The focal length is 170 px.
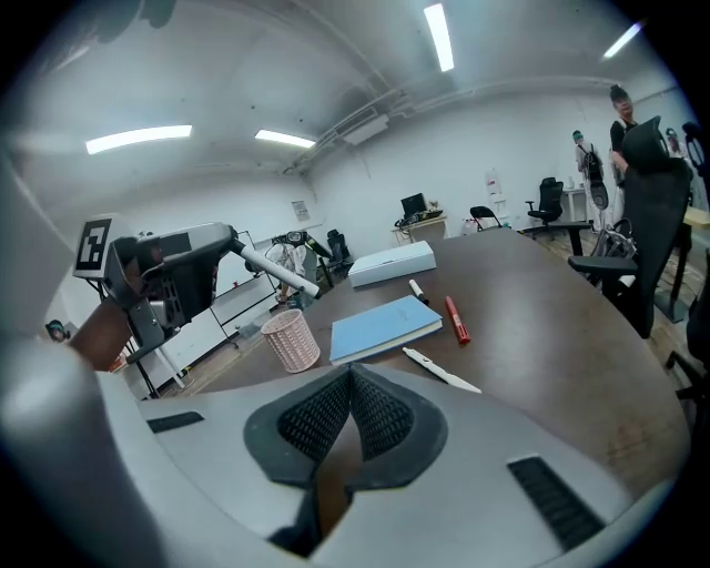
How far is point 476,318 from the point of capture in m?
0.26

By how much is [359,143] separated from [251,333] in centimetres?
474.4

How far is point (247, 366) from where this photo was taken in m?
0.36

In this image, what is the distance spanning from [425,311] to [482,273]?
23.1 centimetres

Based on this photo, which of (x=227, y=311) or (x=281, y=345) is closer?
(x=281, y=345)

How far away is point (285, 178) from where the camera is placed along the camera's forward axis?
3.91 metres

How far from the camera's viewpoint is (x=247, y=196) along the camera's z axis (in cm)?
307.3

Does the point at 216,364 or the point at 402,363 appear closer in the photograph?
the point at 402,363

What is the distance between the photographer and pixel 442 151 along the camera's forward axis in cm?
262.9

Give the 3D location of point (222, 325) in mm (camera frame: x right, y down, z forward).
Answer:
(-2251, 770, 2411)

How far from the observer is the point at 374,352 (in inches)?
10.97

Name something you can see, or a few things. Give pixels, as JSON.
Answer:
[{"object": "pen", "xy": [279, 270]}]

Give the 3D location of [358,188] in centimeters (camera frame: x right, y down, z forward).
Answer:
(14.1, -233.5, 389.4)

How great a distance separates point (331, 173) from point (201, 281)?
16.160 ft

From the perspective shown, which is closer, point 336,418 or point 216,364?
point 336,418

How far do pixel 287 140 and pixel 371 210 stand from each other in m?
2.39

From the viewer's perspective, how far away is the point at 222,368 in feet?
5.86

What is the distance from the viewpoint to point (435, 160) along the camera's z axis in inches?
109.12
